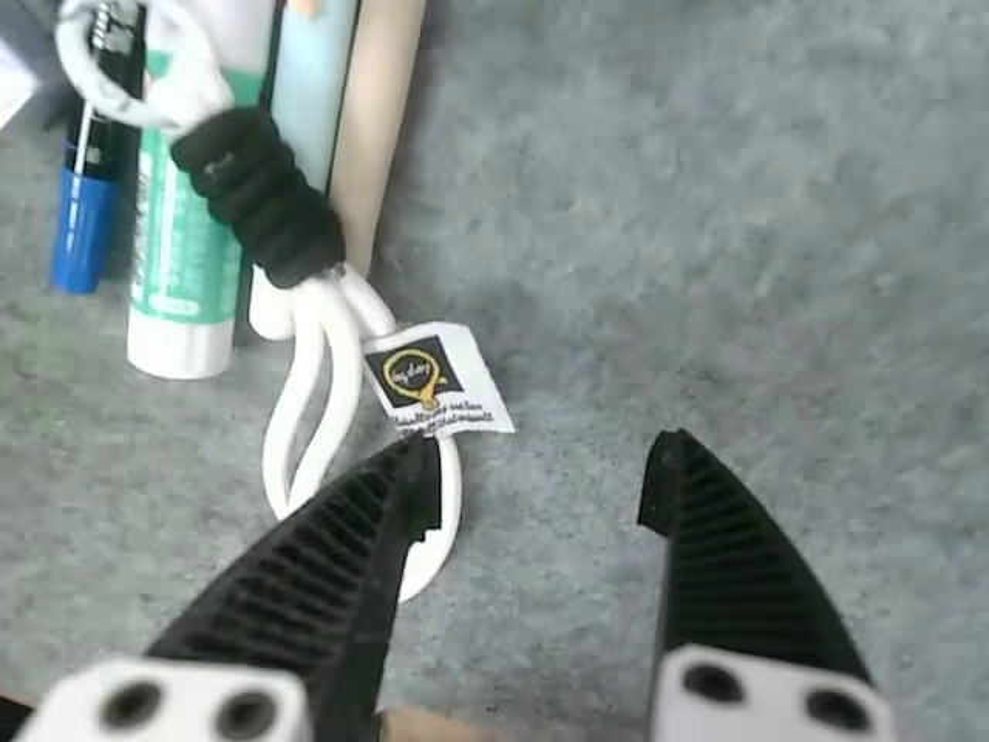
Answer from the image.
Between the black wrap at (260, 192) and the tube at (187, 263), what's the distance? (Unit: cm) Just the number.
2.7
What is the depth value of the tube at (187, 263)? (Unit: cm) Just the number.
13.3
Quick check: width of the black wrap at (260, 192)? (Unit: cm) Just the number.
1.5
